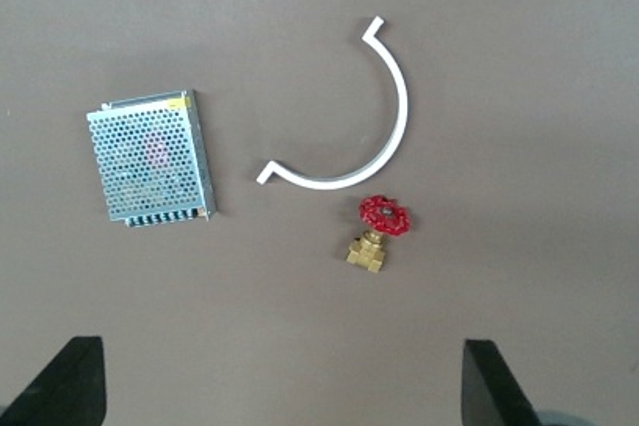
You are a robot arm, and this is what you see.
The lateral correction needed for the white curved bracket at (324, 184) is to the right.
The distance from the camera to the white curved bracket at (324, 184) comes out to 23.5 in.
